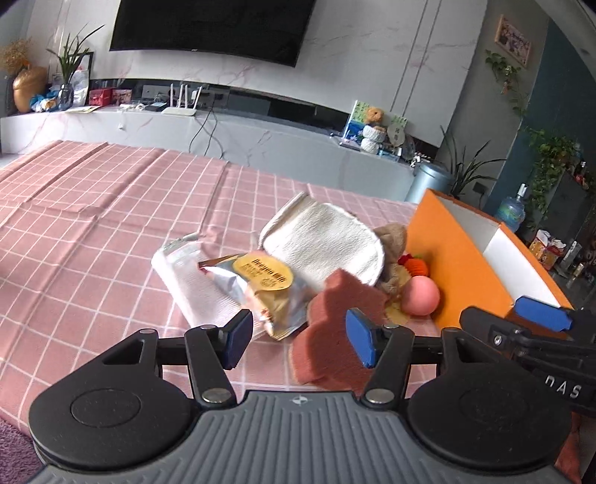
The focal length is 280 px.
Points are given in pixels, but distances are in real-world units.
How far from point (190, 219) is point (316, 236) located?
19.1 cm

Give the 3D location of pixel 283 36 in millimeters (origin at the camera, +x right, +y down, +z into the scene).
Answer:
(-93, -1200, 1225)

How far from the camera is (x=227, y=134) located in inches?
55.68

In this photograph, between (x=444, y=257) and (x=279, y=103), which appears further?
(x=279, y=103)

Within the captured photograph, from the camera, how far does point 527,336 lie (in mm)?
103

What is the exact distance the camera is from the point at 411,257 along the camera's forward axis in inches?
15.79

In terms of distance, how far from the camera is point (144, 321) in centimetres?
23.1

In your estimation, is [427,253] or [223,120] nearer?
[427,253]

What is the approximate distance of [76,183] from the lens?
14.89 inches

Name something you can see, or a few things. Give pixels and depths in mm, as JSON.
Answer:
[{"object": "white packet", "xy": [186, 283], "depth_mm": 282}, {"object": "brown plush toy", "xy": [393, 242], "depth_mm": 356}, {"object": "orange knitted fruit", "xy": [415, 266], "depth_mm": 380}, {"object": "pink ball", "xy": [421, 296], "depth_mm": 322}, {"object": "foil snack packet", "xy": [261, 290], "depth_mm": 259}, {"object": "white folded cloth", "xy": [324, 246], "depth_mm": 332}]

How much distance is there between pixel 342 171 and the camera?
162.3cm

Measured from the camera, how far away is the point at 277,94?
153.5 cm

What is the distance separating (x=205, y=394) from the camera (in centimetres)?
6.1

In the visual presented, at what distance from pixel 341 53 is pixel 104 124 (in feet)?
4.95

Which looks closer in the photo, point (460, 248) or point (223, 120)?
point (460, 248)

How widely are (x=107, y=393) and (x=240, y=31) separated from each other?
172.2 cm

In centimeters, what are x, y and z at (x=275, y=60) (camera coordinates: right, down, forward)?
(-14.1, -107.6, 131.9)

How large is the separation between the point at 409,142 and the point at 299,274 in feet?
5.88
